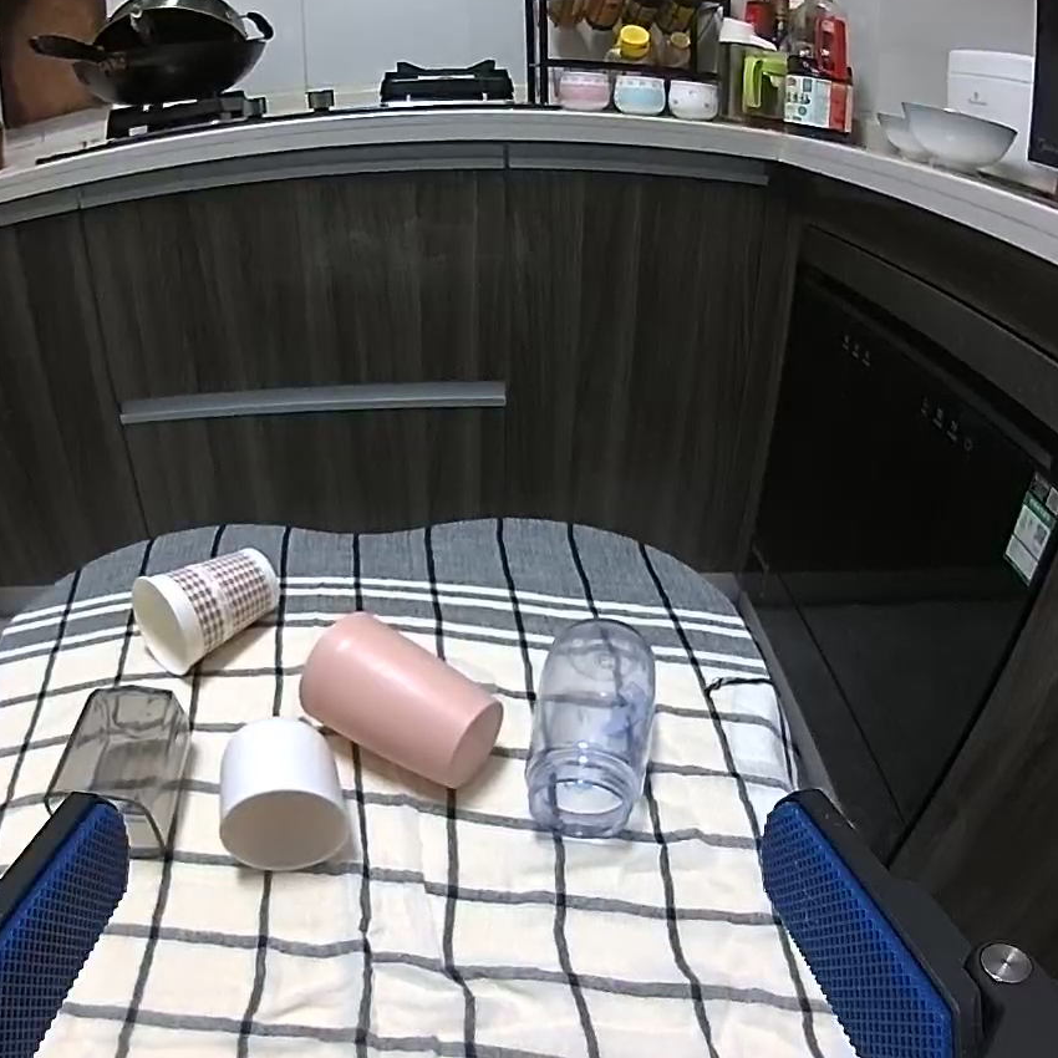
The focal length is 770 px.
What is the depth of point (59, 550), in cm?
125.2
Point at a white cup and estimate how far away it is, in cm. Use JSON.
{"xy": [285, 795], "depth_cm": 36.7}
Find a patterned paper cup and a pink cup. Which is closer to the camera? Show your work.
Patterned paper cup: pixel (204, 603), depth ≈ 51.2 cm
Pink cup: pixel (403, 698), depth ≈ 42.9 cm
Comparison: 42.9 < 51.2
Answer: pink cup
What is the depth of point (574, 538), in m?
0.657
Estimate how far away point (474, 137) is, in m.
0.855
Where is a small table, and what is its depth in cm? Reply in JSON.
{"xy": [758, 683], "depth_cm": 50.3}
